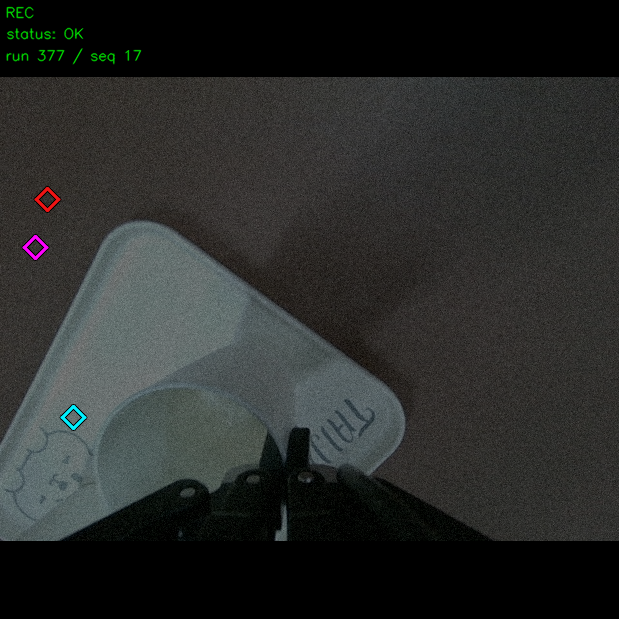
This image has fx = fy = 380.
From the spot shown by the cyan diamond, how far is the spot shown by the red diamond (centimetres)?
15.6
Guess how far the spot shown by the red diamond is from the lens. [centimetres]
23.1
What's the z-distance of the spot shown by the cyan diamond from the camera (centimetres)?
27.5
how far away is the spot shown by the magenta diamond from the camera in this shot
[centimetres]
24.2
